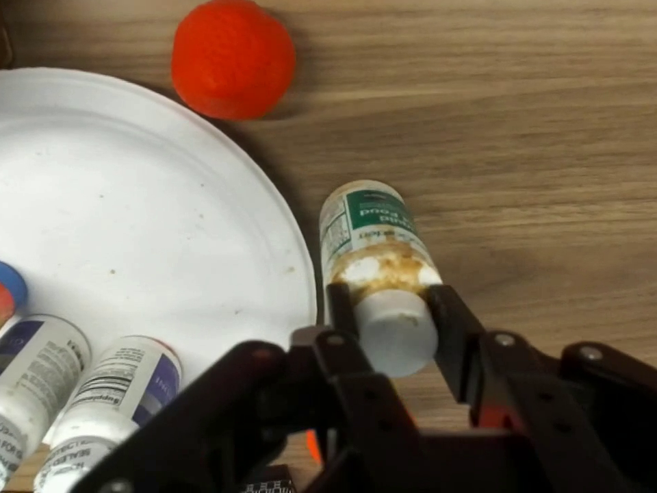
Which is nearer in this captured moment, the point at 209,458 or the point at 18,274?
the point at 209,458

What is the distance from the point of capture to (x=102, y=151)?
0.22 m

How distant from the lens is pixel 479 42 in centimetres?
20.8

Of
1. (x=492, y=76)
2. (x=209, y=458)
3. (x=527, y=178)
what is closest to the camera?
(x=209, y=458)

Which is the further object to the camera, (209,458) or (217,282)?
(217,282)

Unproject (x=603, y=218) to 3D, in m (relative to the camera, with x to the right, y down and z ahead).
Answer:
(0.128, -0.013, 0.242)

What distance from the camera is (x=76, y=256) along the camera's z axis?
249 mm

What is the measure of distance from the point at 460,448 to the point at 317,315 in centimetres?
16.4

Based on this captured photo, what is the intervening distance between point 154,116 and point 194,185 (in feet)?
0.13

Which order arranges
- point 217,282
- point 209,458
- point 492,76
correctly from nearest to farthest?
point 209,458, point 492,76, point 217,282

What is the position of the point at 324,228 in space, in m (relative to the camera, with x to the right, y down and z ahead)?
(-0.002, -0.008, 0.218)

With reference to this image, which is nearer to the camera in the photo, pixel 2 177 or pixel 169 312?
pixel 2 177

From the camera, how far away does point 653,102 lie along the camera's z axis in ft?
0.72

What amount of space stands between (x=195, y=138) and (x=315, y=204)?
0.06 meters

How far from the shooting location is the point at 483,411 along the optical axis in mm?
125

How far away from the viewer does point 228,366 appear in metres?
0.11

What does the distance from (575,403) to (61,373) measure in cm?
23.5

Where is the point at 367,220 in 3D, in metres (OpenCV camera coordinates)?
(0.015, -0.010, 0.194)

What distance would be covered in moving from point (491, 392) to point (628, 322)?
7.66 inches

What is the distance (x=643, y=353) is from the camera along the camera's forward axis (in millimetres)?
278

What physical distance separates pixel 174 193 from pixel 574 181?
7.26 inches

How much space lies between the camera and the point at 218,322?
0.879 ft

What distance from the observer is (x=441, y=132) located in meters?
0.22
